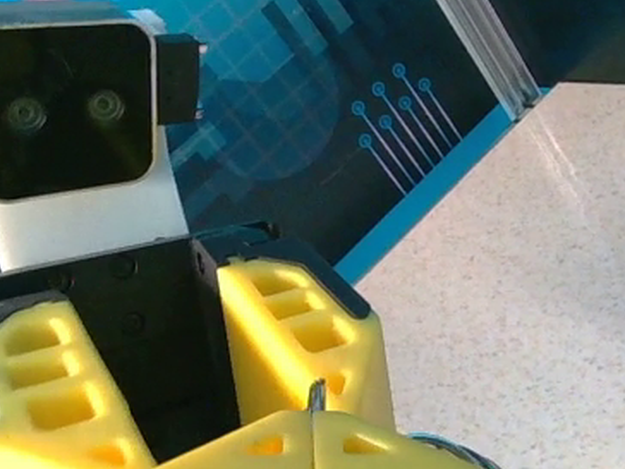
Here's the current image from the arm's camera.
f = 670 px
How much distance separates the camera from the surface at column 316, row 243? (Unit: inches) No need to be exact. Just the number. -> 34
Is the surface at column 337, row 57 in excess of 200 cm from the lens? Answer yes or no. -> no
